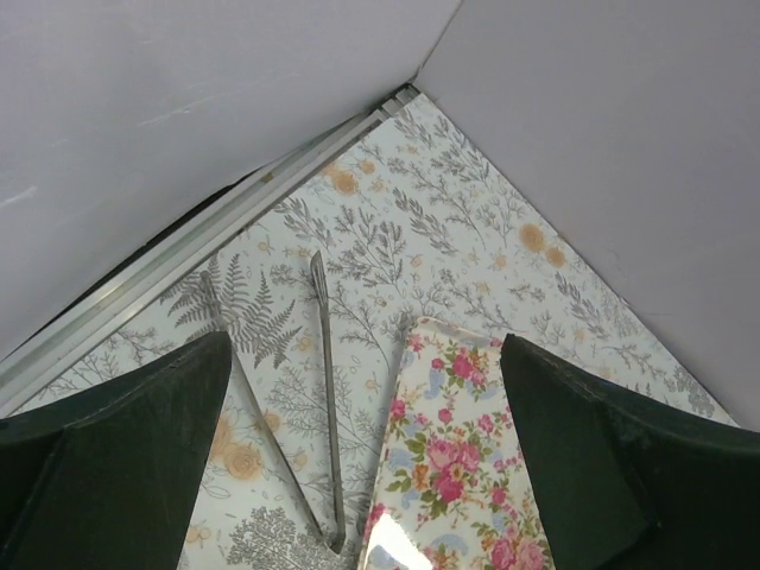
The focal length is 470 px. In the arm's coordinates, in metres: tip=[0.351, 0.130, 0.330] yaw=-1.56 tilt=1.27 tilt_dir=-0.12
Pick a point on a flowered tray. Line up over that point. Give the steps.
Flowered tray: at (453, 498)
Going straight down, the gripper lands at: (242, 423)
Gap right in the picture ≈ 0.209 m
Gap up in the picture ≈ -0.064 m
Picture right, in the arm's axes = (cos(yaw), sin(yaw)) = (cos(-1.56), sin(-1.56)) = (0.011, -1.000)
Picture up, in the arm's axes = (-sin(yaw), cos(yaw)) = (1.000, 0.011)
Move = gap right * picture right + gap up * picture up = 0.209 * (0.011, -1.000) + (-0.064) * (1.000, 0.011) = (-0.062, -0.210) m
Target = tip + move = (0.351, 0.130) + (-0.062, -0.210) = (0.289, -0.080) m
Length of the move = sqrt((-0.062)^2 + (-0.210)^2) = 0.219 m
Lined up to begin with (within 0.02 m)? 0.219 >= 0.02, so no
